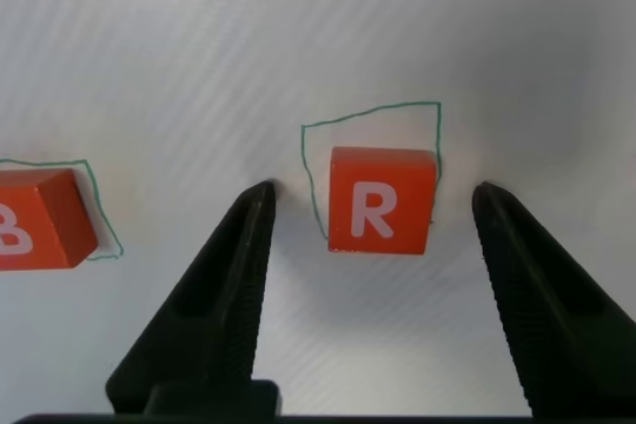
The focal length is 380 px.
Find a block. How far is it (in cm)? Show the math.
Position in the image: (32, 230)
Edge pixels: (31, 169), (34, 268)
Span in pixels = sqrt((34 - 31)**2 + (268 - 169)**2) = 99 px
Real span ~ 3.1 cm
Depth = focal length * real span / span in pixels = 380 * 3.1 / 99 = 11.9 cm
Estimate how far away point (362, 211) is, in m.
0.11
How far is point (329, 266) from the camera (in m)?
0.14
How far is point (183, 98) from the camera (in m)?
0.11
